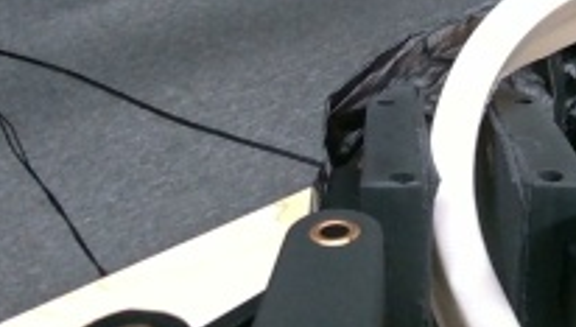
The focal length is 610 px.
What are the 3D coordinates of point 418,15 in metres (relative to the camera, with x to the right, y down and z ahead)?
(0.308, -0.352, 1.392)

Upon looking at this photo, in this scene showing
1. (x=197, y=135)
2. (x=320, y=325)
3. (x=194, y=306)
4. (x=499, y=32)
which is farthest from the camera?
(x=197, y=135)

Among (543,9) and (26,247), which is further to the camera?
(26,247)

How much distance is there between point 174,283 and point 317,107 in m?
0.87

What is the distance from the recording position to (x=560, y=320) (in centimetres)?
7.9

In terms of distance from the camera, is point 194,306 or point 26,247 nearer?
point 194,306

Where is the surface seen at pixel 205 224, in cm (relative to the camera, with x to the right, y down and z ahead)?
(-14.7, 11.2, 119.2)

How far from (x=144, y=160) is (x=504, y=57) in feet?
4.05

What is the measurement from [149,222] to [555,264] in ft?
3.86

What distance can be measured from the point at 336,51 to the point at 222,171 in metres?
0.38

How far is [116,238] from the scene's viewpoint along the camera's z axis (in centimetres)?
120.6

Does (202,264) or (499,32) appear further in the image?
(202,264)

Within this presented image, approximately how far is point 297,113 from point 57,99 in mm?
530

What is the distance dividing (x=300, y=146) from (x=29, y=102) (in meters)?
0.61

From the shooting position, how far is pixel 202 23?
147.3 centimetres

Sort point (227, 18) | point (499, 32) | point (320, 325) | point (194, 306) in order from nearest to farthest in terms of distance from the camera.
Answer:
point (320, 325), point (499, 32), point (194, 306), point (227, 18)

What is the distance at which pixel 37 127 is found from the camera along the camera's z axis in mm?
1375

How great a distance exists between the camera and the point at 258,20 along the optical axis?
4.762 feet

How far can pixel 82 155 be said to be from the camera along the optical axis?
1.32 m

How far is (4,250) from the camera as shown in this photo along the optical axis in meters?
1.23

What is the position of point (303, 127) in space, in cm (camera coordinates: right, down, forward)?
(3.6, -7.7, 127.2)

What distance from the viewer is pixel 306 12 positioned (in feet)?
4.74

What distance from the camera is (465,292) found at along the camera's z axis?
0.08 m
